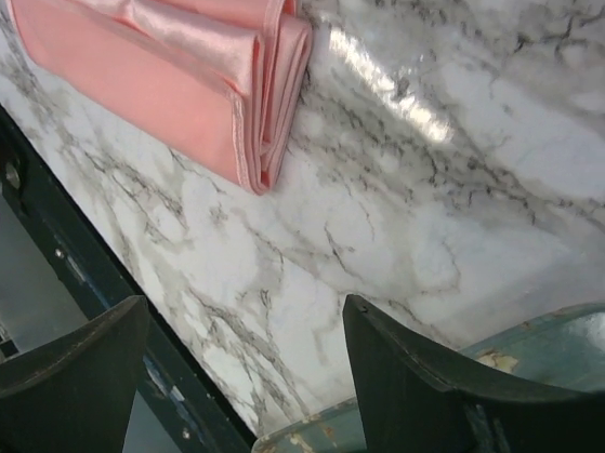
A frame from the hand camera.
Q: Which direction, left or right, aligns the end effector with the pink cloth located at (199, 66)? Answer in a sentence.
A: The lateral correction needed for the pink cloth is to the left.
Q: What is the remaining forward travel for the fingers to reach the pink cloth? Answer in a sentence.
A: Along the gripper's pointing direction, the pink cloth lies ahead of the fingertips by 4.8 in.
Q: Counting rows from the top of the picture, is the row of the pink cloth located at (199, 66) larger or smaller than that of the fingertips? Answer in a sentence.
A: The row number is smaller for the pink cloth located at (199, 66).
